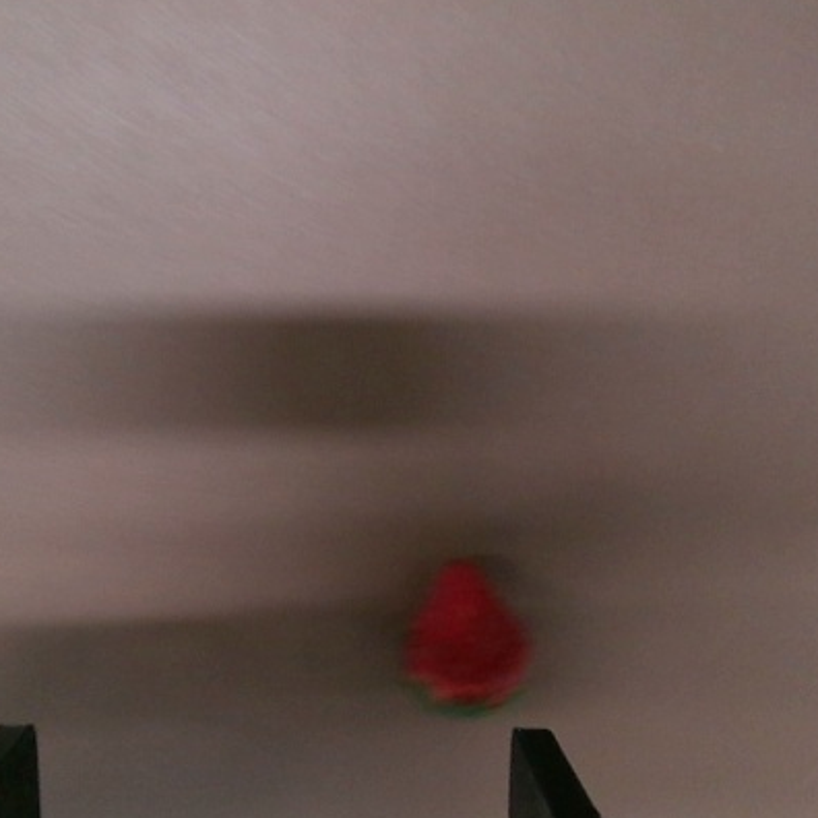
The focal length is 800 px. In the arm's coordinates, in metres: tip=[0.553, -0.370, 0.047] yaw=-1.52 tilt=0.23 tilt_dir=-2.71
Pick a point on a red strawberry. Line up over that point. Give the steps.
Red strawberry: at (469, 649)
Where the gripper would land: (270, 623)
Error right in the picture ≈ 0.047 m
Error up in the picture ≈ 0.004 m
Picture right, in the arm's axes = (cos(yaw), sin(yaw)) = (cos(-1.52), sin(-1.52)) = (0.051, -0.999)
Picture up, in the arm's axes = (-sin(yaw), cos(yaw)) = (0.999, 0.051)
Move = error right · picture right + error up · picture up = 0.047 · (0.051, -0.999) + 0.004 · (0.999, 0.051) = (0.006, -0.047) m
Target = tip + move = (0.553, -0.370) + (0.006, -0.047) = (0.559, -0.417) m
Distance to move = √(0.006² + (-0.047)²) = 0.047 m
Lined up before the move (within 0.02 m)? 0.047 ≥ 0.02, so no
